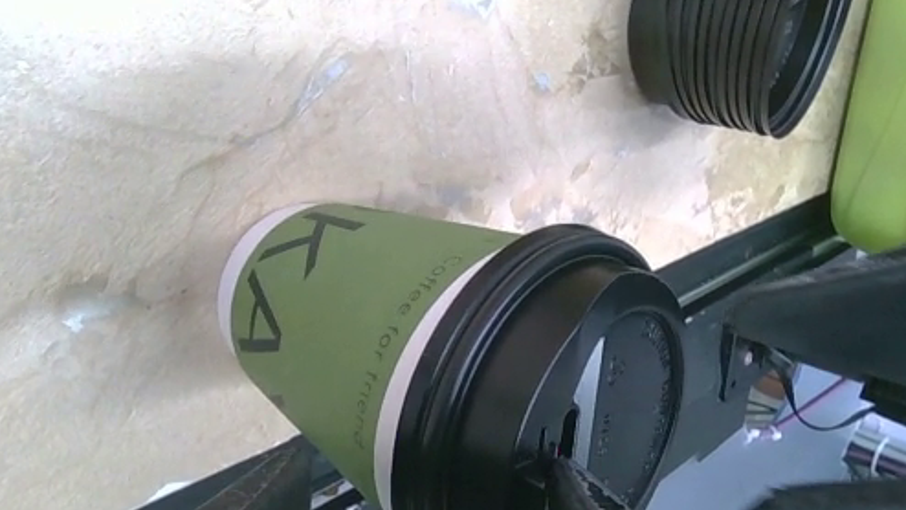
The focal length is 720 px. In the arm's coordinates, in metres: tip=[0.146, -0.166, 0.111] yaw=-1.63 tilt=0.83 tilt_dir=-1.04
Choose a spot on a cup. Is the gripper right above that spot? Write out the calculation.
Cup: at (351, 332)
Where the gripper would land: (427, 465)
Error right in the picture ≈ 0.002 m
Error up in the picture ≈ 0.020 m
Picture right, in the arm's axes = (cos(yaw), sin(yaw)) = (cos(-1.63), sin(-1.63)) = (-0.059, -0.998)
Picture up, in the arm's axes = (-sin(yaw), cos(yaw)) = (0.998, -0.059)
Move = error right × picture right + error up × picture up = 0.002 × (-0.059, -0.998) + 0.020 × (0.998, -0.059) = (0.020, -0.003) m
Goal = tip + move = (0.146, -0.166) + (0.020, -0.003) = (0.166, -0.169) m
Distance to move = √(0.020² + (-0.003)²) = 0.02022 m
Lined up (within 0.02 m)? 0.02022 ≥ 0.02, so no
